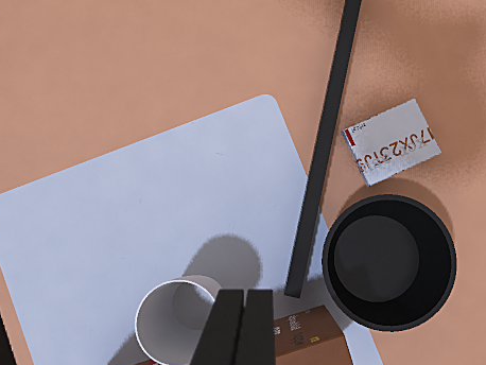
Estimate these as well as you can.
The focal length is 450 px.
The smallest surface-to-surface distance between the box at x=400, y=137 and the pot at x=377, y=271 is 1.9 cm.
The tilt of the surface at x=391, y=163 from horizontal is 0 degrees.
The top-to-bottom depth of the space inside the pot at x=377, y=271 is 4.5 cm.
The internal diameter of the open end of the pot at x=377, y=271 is 9.7 cm.
